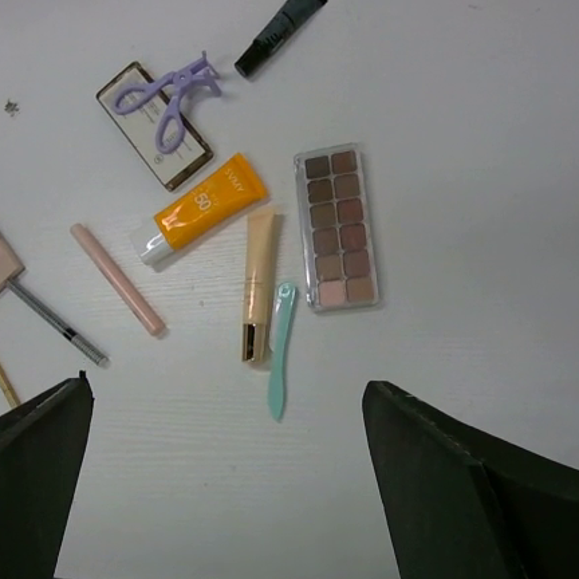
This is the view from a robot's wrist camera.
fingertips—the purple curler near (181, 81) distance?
Something like 382 millimetres.

